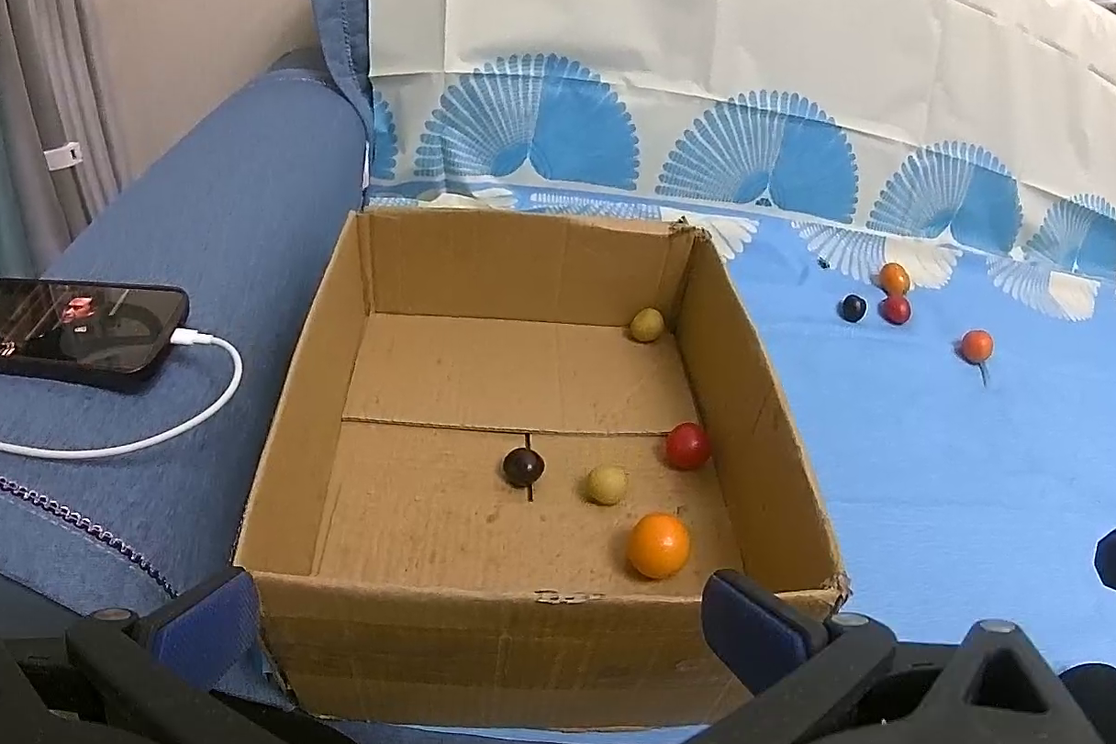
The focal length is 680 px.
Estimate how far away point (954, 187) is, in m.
0.729
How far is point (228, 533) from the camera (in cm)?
34.7
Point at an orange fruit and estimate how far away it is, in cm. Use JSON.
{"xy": [658, 548], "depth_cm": 37.5}
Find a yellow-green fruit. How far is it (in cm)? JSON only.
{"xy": [607, 482], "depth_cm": 43.2}
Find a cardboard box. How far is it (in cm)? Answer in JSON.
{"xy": [423, 593], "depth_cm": 27.3}
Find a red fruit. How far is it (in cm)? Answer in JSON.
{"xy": [688, 448], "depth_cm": 45.2}
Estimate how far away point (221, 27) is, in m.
0.845
